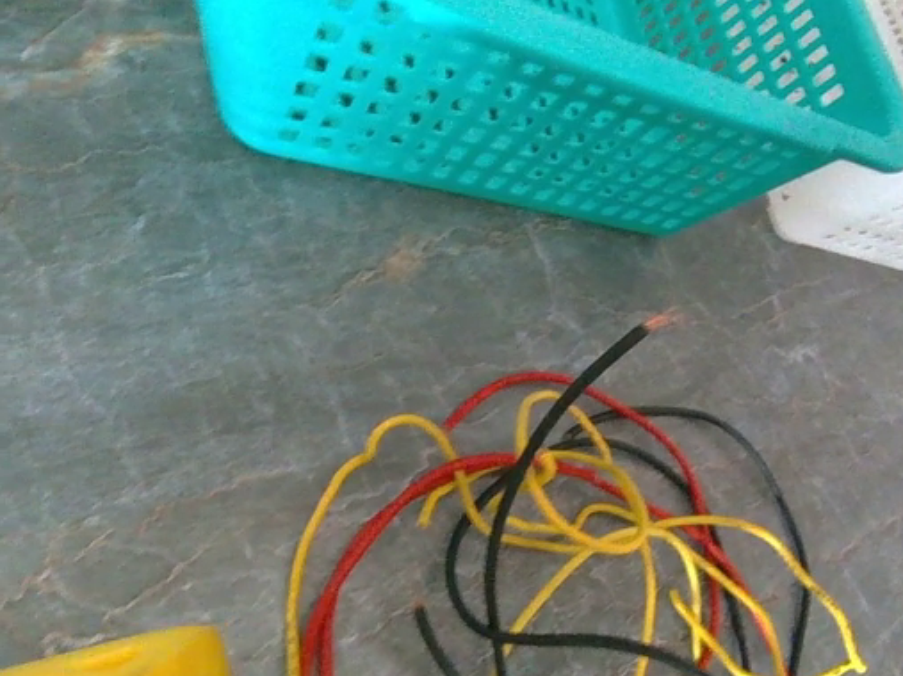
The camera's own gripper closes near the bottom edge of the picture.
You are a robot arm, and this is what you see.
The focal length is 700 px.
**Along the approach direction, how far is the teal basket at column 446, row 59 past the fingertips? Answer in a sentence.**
The forward distance from the fingertips along the gripper's axis to the teal basket is 5.4 in.

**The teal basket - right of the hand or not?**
No.

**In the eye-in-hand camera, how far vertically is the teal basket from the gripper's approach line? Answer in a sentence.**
In the tool frame, the up-or-down offset from the tool line to the teal basket is 2.9 in up.

